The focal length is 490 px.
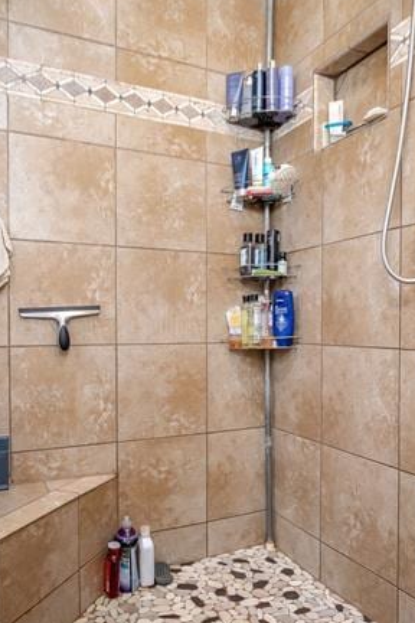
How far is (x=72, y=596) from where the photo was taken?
1594 millimetres

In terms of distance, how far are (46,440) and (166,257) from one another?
86cm

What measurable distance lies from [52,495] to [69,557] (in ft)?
0.71

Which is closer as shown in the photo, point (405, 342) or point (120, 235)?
point (405, 342)

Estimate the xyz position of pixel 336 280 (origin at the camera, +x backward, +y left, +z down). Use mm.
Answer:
(-1817, -484, -108)

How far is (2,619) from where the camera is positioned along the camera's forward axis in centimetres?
131

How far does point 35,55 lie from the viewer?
1884mm

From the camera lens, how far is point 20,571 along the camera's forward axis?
1.39 meters

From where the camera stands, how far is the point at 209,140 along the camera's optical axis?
7.03 feet

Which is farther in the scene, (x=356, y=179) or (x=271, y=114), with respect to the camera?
(x=271, y=114)

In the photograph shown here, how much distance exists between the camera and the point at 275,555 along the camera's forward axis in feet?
6.70

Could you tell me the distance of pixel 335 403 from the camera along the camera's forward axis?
70.5 inches

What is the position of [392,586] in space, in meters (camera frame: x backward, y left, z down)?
(-1.48, -0.60, 0.90)

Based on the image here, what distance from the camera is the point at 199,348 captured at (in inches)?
81.5

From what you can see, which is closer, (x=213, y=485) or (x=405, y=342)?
(x=405, y=342)

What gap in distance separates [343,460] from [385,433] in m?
0.25

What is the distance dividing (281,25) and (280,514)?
2131 millimetres

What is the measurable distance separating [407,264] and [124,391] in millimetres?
1142

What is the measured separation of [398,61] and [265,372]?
126 cm

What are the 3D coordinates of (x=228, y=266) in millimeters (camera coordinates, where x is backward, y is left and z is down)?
(-2145, -94, -188)

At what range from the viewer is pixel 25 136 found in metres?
1.84
